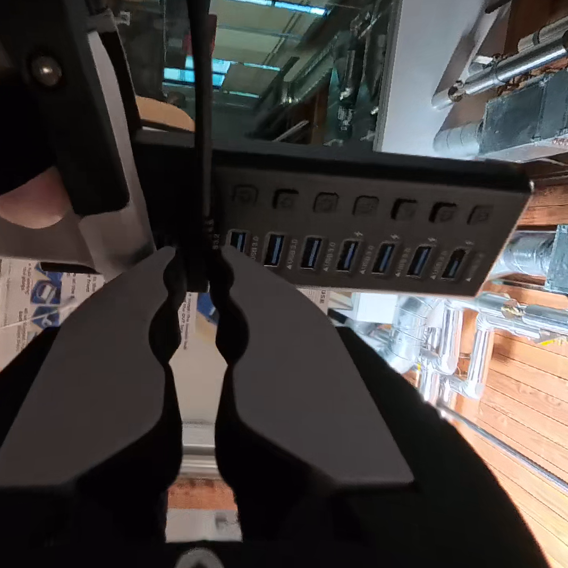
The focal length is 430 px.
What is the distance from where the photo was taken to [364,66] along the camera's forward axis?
4034 millimetres

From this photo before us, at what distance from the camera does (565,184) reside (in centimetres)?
302.5

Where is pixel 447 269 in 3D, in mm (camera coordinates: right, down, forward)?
(55, -5, 169)

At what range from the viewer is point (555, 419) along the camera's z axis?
2.933m

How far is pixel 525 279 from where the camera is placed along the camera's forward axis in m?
3.226

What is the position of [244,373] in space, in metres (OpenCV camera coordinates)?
(-0.009, 0.017, 0.083)

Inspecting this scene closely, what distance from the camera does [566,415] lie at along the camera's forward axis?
2.872 meters

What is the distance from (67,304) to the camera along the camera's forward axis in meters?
0.440

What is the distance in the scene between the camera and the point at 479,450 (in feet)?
11.210

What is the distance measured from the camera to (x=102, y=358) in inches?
3.20

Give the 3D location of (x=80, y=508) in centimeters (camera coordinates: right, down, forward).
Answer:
(-2.9, 3.2, 5.7)

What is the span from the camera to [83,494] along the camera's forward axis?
2.33 inches
